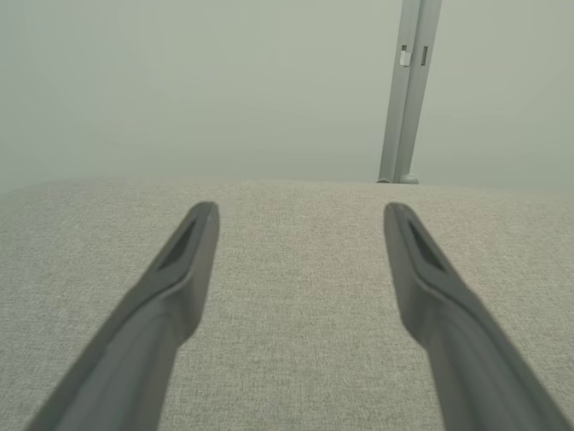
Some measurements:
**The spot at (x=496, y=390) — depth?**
Its depth is about 6.5 centimetres.

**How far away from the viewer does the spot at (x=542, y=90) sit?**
I'd say 79.3 centimetres.

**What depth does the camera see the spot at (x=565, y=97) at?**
Estimated at 79.9 centimetres.

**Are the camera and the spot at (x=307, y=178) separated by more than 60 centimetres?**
yep

